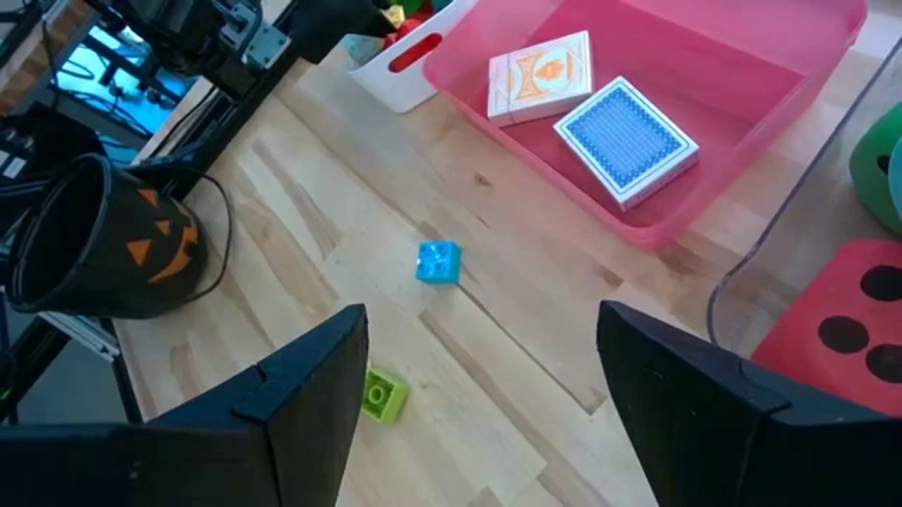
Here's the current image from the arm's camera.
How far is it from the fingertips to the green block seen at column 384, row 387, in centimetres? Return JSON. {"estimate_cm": 28.6}
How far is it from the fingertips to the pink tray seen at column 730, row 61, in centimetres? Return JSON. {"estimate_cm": 35.5}
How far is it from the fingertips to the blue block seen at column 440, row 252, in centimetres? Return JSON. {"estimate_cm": 27.9}
